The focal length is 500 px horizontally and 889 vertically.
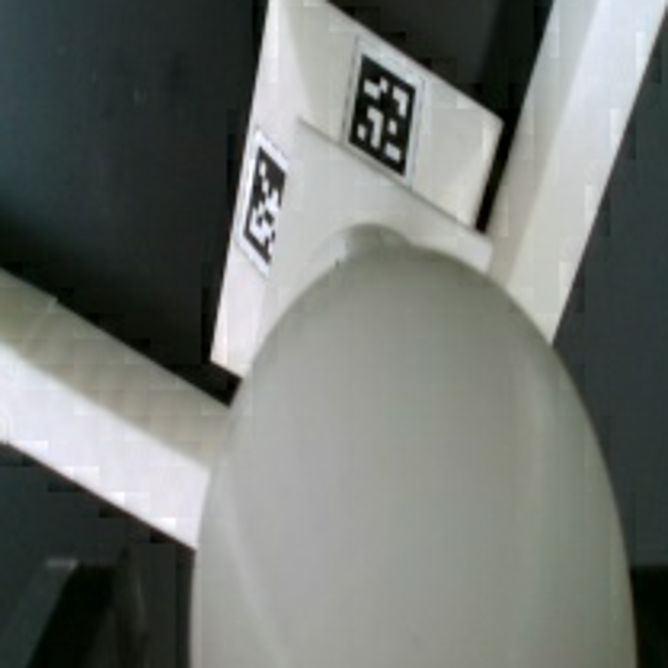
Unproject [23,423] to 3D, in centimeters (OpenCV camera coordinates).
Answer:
(-10.9, 1.8, 17.8)

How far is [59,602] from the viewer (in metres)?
0.074

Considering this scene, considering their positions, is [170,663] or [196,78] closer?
[196,78]

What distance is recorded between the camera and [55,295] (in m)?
0.200

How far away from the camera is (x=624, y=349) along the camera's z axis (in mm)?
213

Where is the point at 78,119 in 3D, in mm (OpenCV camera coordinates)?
(-94, -44, 186)

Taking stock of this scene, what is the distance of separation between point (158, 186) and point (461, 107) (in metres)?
0.113

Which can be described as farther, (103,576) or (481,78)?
(481,78)

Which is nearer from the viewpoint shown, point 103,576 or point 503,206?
point 103,576

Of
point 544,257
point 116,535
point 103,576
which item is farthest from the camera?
point 116,535

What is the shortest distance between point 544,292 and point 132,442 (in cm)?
14.7

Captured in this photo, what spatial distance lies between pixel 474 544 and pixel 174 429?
14.9 cm

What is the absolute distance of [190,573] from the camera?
9.10 inches

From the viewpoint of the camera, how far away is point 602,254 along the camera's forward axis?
0.669ft

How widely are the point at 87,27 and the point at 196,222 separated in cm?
5.3

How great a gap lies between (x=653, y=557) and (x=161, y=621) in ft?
0.756

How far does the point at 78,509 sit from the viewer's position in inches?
8.73

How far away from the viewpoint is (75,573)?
3.05 inches

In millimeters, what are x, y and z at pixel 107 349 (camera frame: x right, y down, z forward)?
(-88, 3, 195)

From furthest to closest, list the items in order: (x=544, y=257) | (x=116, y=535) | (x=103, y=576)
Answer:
1. (x=116, y=535)
2. (x=544, y=257)
3. (x=103, y=576)

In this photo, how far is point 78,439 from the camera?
7.10 inches

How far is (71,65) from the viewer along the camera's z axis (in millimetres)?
182
